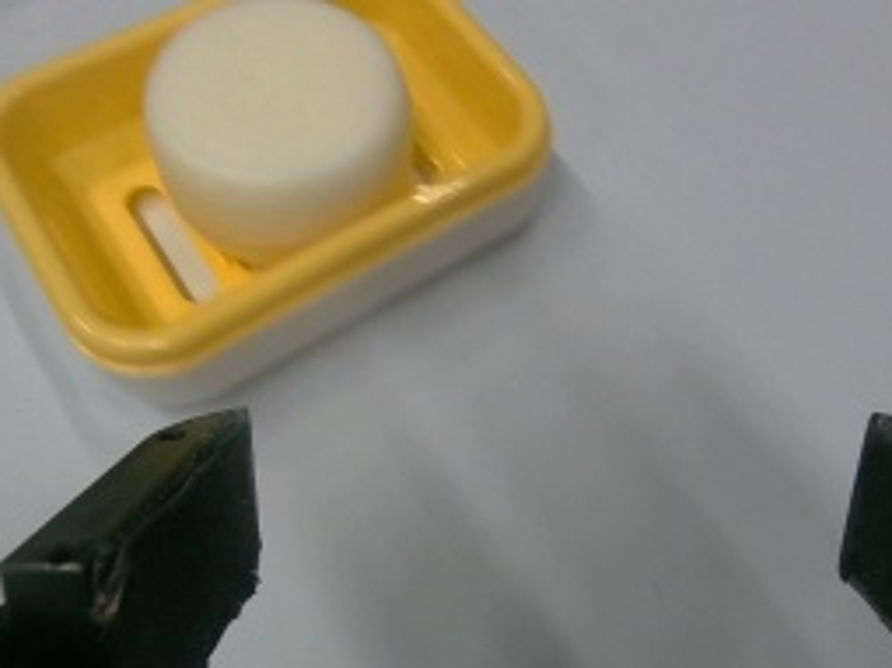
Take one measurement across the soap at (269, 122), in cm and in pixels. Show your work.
True size ≈ 6.3 cm
Endpoints: (161, 177), (396, 60)
Size in pixels = √((396 - 161)² + (177 - 60)²) = 263 px
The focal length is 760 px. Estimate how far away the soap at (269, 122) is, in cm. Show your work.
Distance = focal length · true size / size in pixels = 760 · 6.3 / 263 = 18.2 cm
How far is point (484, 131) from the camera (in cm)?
21.4
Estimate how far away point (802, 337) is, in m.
0.216
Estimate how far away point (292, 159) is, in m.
0.172
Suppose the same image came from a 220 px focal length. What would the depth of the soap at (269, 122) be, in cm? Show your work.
Distance = focal length · true size / size in pixels = 220 · 6.3 / 263 = 5.3 cm
